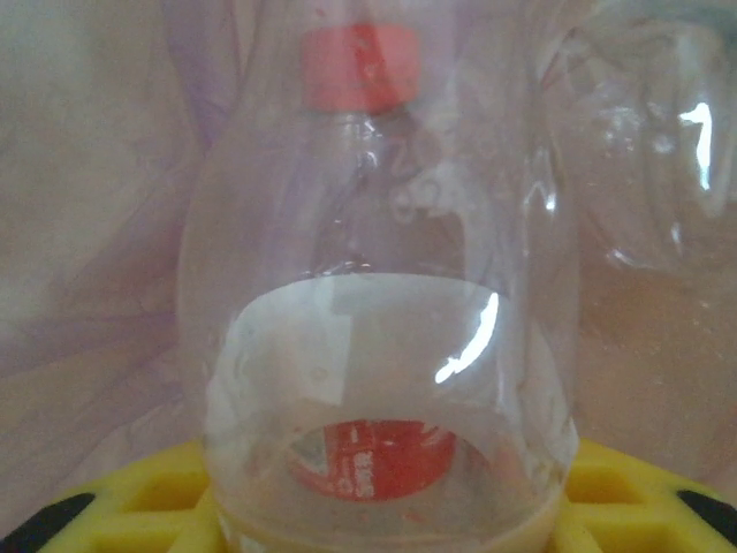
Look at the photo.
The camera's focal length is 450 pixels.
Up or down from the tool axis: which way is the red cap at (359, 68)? Up
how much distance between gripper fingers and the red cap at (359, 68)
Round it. Approx. 0.22 m
